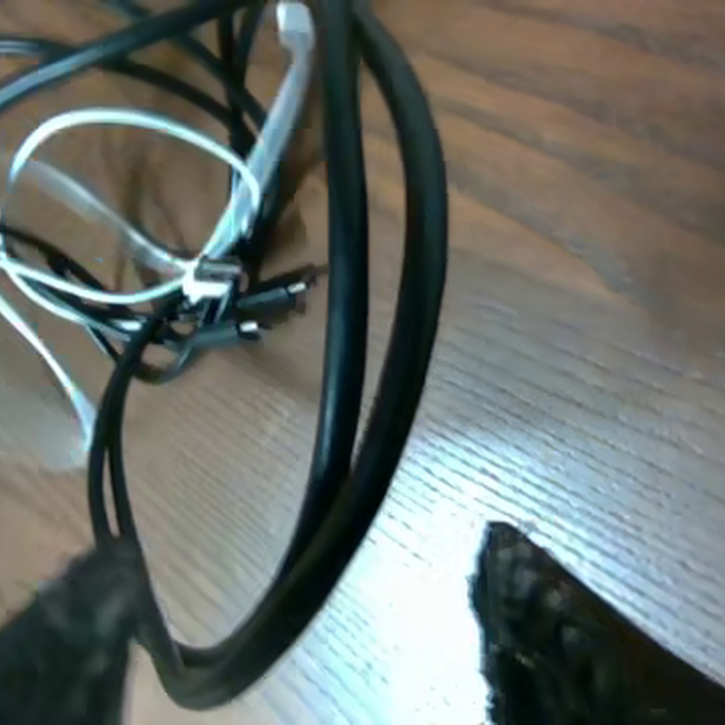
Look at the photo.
Determine whether the gripper is lined up with the wooden side board at (683, 405) to a tolerance of 0.04 m.
no
Give the depth of the wooden side board at (683, 405) relative to the camera.
about 0.152 m
